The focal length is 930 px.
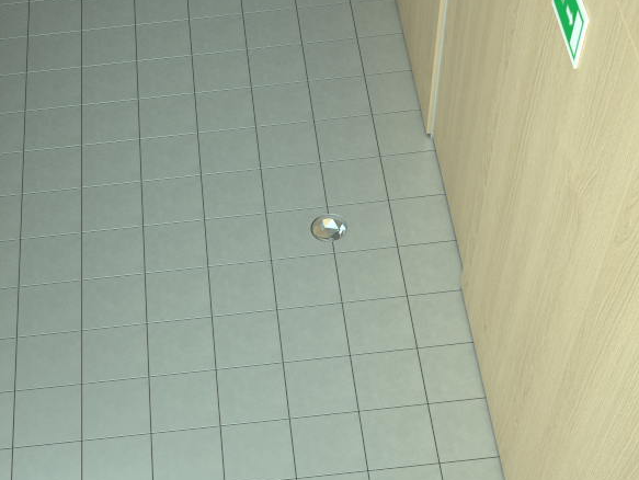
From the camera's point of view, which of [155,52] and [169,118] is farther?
[155,52]

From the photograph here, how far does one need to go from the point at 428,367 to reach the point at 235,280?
3.58 ft

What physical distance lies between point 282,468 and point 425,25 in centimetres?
250

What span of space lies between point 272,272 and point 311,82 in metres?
1.40

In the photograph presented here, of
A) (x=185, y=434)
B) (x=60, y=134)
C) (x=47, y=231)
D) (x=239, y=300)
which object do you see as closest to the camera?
(x=185, y=434)

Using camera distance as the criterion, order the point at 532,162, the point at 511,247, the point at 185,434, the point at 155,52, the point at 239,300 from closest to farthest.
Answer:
the point at 532,162 → the point at 511,247 → the point at 185,434 → the point at 239,300 → the point at 155,52

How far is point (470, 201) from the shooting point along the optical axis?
4.66 meters

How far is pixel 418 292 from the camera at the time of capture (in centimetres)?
480

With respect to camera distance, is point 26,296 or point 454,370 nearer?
point 454,370

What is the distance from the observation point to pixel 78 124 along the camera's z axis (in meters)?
5.70

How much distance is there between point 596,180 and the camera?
2.89 metres

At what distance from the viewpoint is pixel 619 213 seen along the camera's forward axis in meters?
2.71

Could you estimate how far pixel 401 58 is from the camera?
600 centimetres

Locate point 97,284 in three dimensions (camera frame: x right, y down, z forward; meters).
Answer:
(-1.13, 0.21, 4.89)

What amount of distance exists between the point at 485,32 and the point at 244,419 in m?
1.87

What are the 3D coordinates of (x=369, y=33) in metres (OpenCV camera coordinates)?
(0.29, -1.13, 6.16)

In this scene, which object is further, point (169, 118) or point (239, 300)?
point (169, 118)

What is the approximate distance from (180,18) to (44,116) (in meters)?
1.09

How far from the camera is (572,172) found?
3099mm

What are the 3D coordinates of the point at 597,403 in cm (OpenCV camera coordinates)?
(85, 48, 287)

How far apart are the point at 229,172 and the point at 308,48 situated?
1062 mm

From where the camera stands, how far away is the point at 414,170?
538 centimetres

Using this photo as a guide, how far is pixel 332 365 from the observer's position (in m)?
4.50
